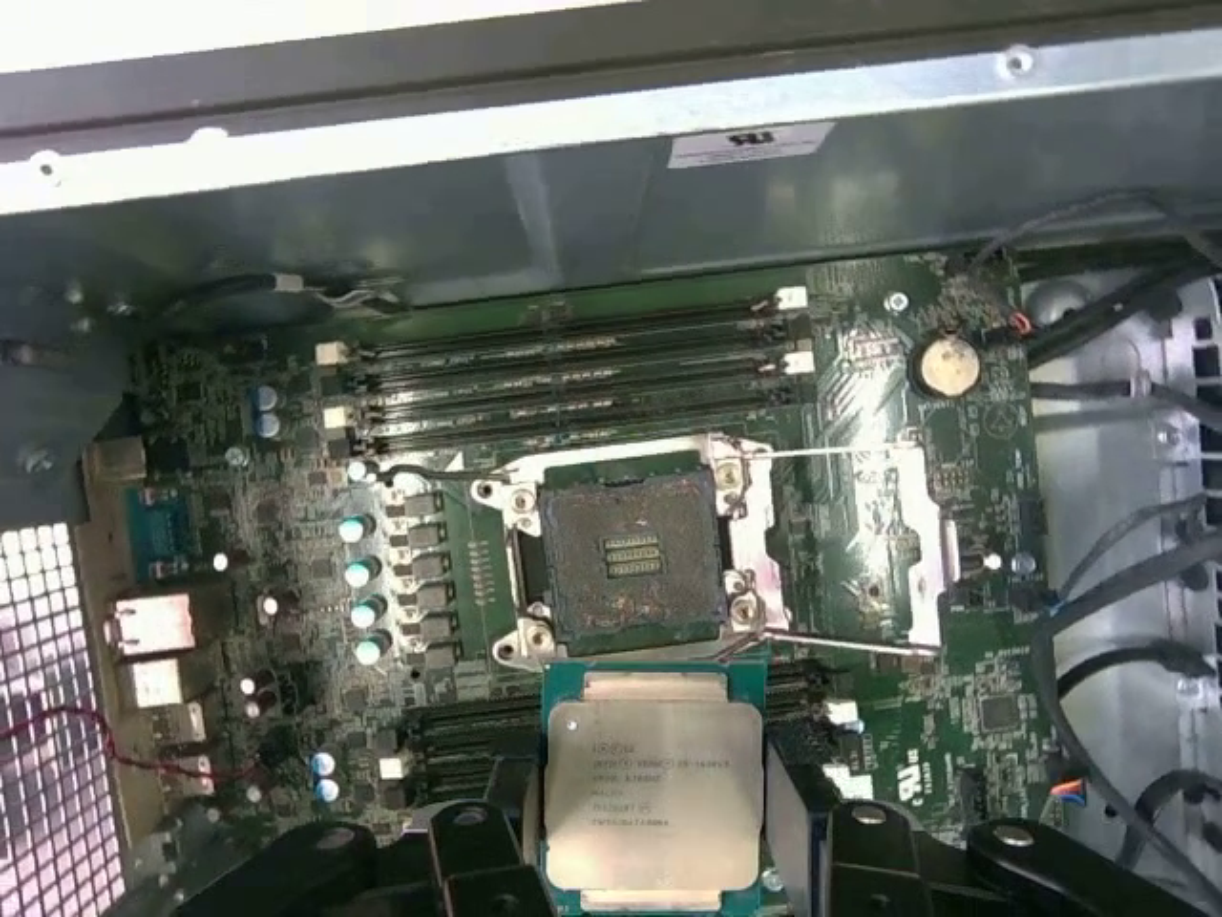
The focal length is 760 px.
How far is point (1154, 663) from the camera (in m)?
0.280
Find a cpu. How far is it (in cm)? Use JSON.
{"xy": [650, 778], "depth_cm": 14.4}
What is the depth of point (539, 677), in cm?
26.2
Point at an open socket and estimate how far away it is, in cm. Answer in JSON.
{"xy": [627, 556], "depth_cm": 25.9}
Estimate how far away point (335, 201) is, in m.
0.152
